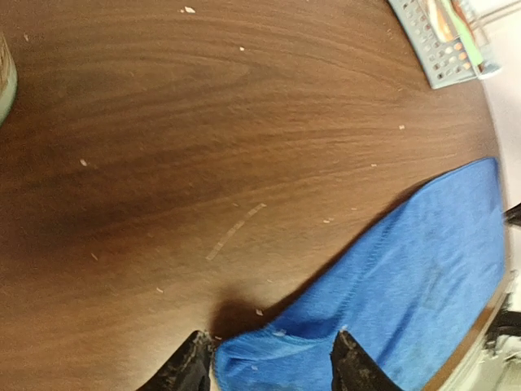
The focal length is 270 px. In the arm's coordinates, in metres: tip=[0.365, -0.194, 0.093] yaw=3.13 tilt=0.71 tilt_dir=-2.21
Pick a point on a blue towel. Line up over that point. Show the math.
Blue towel: at (409, 289)
Going straight down, the gripper lands at: (210, 300)
Offset right in the image: about 0.221 m
Offset up in the image: about -0.017 m, after correcting for the viewing angle (in raw pixels, the point is above the landing spot)
Image right, in the arm's axes = (cos(yaw), sin(yaw)) = (cos(3.13), sin(3.13)) = (-1.000, 0.012)
Image up, in the arm's axes = (-sin(yaw), cos(yaw)) = (-0.012, -1.000)
Move = offset right * image right + offset up * image up = 0.221 * (-1.000, 0.012) + (-0.017) * (-0.012, -1.000) = (-0.221, 0.020) m
Goal = tip + move = (0.365, -0.194) + (-0.221, 0.020) = (0.144, -0.174) m
Length of the move = sqrt((-0.221)^2 + 0.020^2) = 0.222 m
Already lined up (within 0.02 m)? 0.222 >= 0.02, so no
